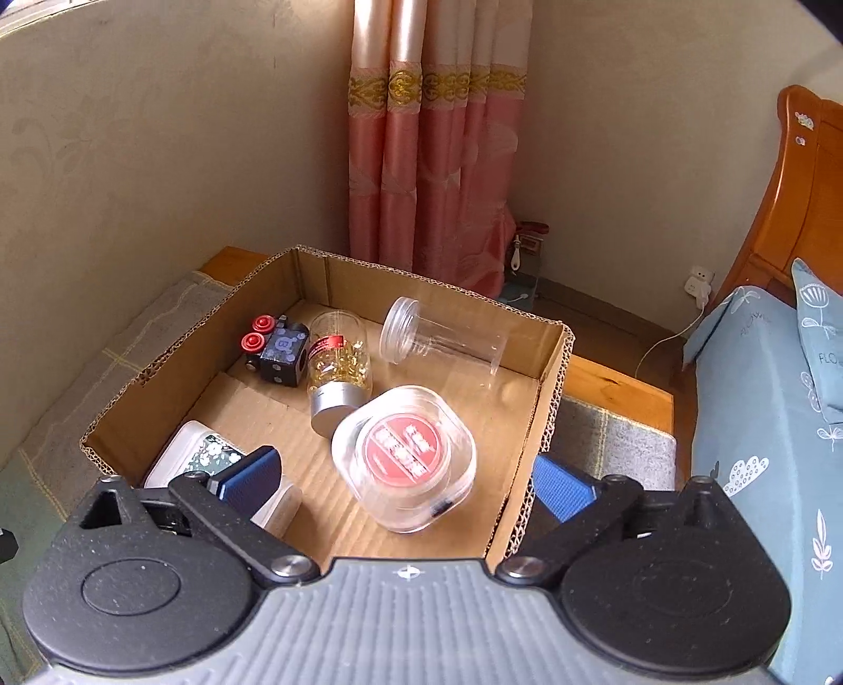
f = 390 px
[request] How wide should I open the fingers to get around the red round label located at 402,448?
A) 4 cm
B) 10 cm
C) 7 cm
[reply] A
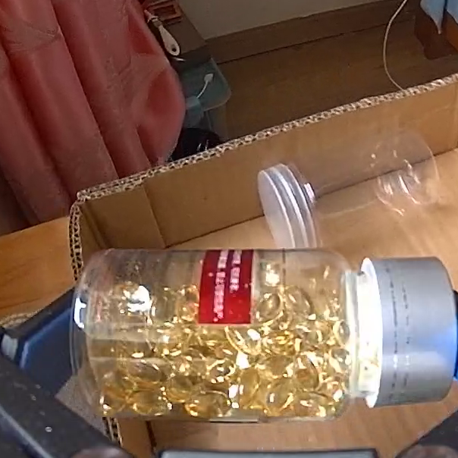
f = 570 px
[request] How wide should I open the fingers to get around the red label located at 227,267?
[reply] 1 cm
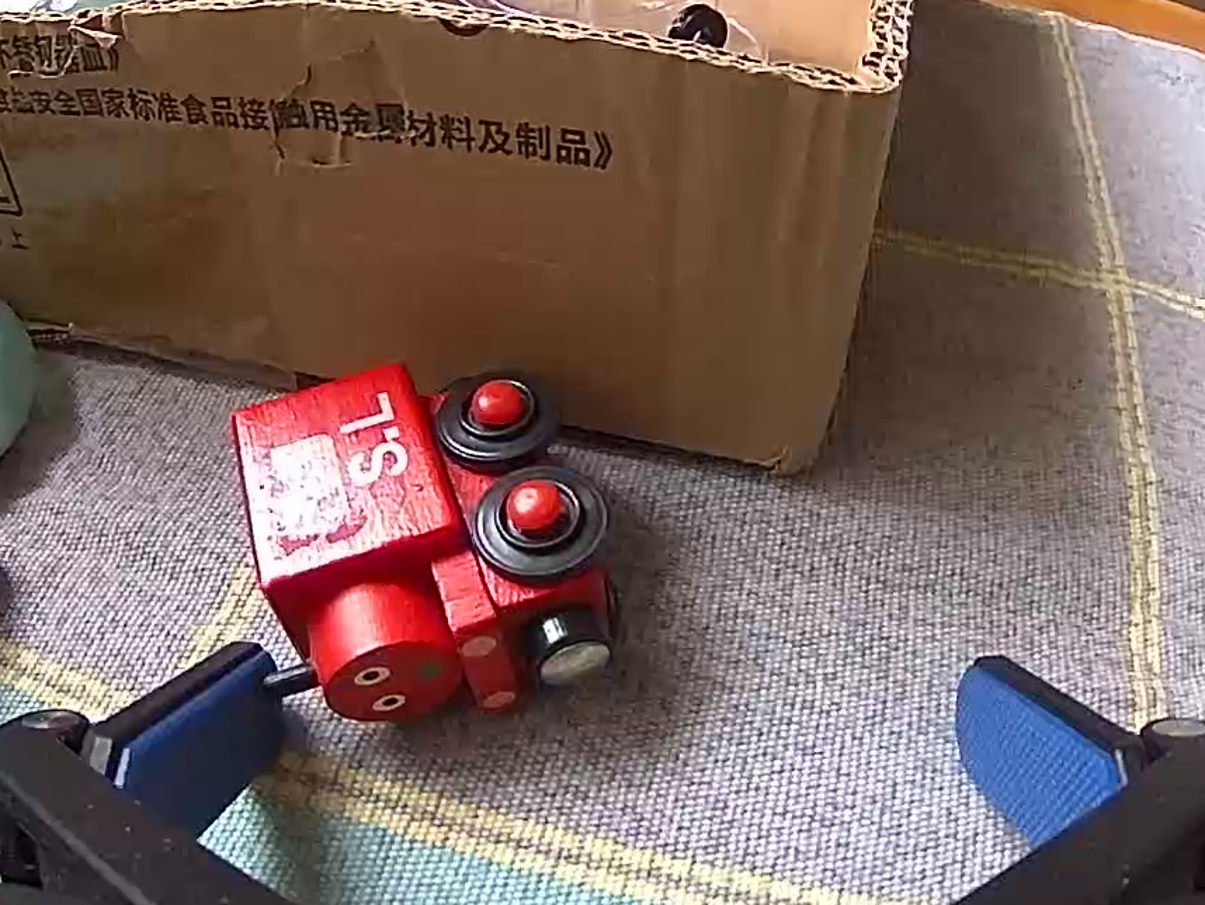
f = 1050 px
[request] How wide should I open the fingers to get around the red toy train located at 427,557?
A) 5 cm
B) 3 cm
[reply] A
